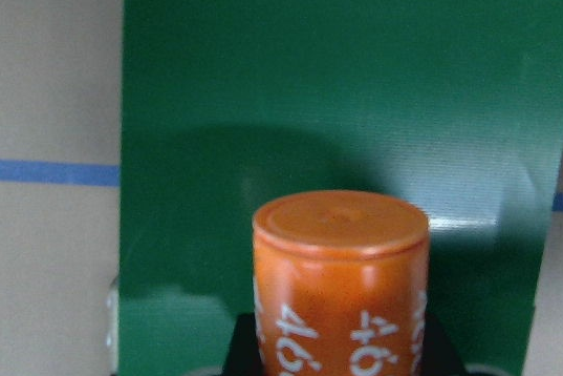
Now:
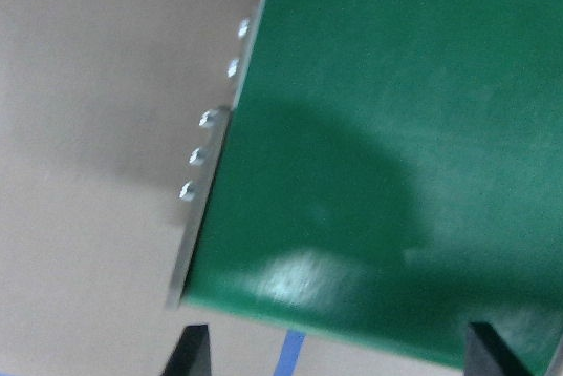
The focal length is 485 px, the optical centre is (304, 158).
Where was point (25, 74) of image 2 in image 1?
out of view
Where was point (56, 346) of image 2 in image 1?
out of view
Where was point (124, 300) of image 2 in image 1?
out of view
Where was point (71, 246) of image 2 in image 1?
out of view
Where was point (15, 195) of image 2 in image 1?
out of view
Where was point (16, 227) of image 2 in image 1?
out of view
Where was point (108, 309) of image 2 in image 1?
out of view
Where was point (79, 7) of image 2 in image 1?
out of view
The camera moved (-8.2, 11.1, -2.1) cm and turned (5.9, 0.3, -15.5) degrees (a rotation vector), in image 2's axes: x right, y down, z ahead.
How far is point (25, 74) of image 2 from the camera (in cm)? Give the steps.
In image 1: out of view, so can't triangulate
Depth by eye ≈ 23.5 cm
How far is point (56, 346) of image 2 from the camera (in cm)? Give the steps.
In image 1: out of view, so can't triangulate
Depth by eye ≈ 25.6 cm
